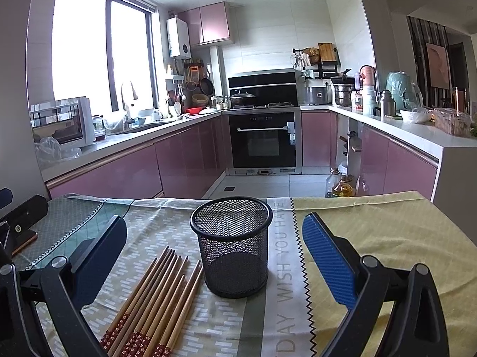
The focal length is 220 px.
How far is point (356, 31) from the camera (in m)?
1.471
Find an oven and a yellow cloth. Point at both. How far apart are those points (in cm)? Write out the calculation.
Oven: pixel (265, 141), depth: about 244.0 cm
Yellow cloth: pixel (375, 229), depth: about 27.2 cm
Difference across the image: about 44.7 cm
Depth difference = 244.0 - 27.2 = 216.8 cm
Distance = sqrt(difference across the image^2 + depth difference^2) = sqrt(44.7^2 + 216.8^2) = 221.4 cm
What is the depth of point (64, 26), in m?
1.137
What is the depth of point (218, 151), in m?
2.492
